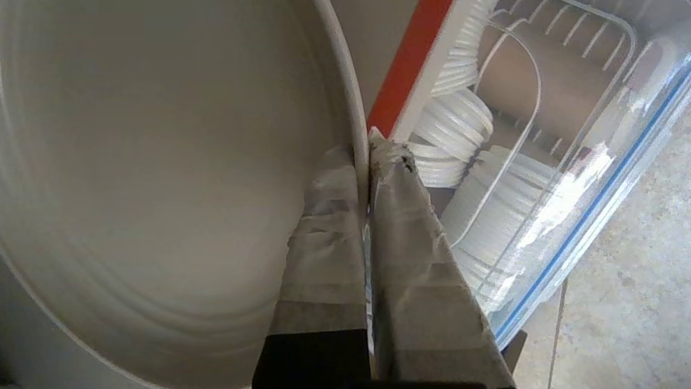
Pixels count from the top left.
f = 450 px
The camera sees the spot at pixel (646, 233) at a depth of 21 in.
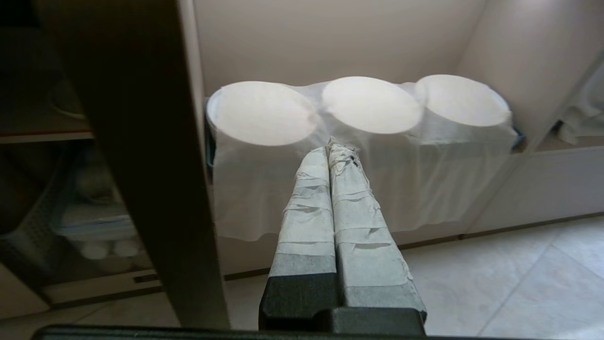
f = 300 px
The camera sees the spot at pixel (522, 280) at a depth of 39 in.
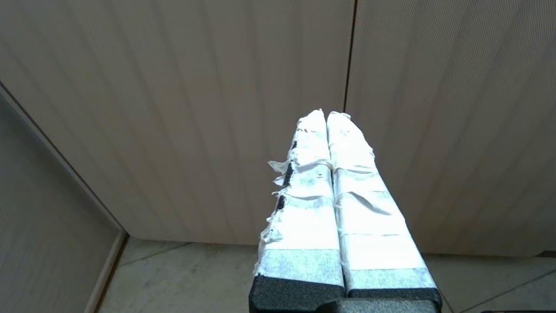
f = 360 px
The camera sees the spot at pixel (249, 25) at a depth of 14 in.
